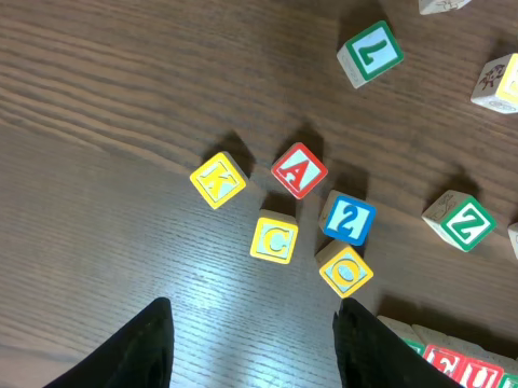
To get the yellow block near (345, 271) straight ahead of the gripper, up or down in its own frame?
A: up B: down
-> B
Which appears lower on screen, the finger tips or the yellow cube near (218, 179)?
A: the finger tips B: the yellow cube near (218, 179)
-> A
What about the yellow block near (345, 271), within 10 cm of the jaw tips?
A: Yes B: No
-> B
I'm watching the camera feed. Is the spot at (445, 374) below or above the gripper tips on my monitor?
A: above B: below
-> B
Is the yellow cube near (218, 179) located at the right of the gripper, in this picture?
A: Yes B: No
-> B
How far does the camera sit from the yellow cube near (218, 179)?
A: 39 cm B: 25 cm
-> B
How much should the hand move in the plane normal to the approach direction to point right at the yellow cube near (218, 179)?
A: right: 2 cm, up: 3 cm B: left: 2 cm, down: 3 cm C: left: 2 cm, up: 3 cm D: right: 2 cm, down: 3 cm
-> B
